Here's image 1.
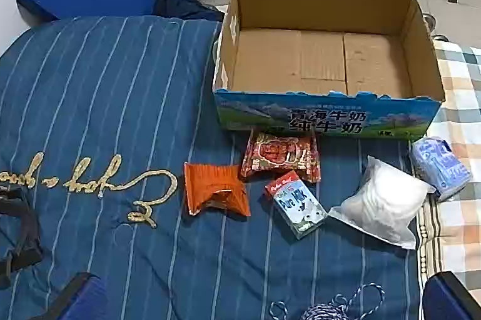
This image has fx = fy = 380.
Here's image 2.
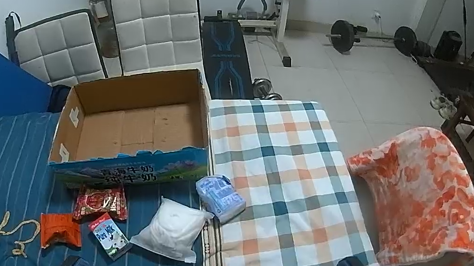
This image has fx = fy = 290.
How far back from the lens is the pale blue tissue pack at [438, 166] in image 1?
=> 528 mm
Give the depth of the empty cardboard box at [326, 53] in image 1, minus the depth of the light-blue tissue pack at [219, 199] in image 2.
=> 115 mm
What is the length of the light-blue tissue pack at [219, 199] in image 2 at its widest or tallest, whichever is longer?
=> 102 mm
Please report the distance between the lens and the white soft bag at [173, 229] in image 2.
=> 508 mm
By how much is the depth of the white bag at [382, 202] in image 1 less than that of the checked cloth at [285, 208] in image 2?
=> 93 mm
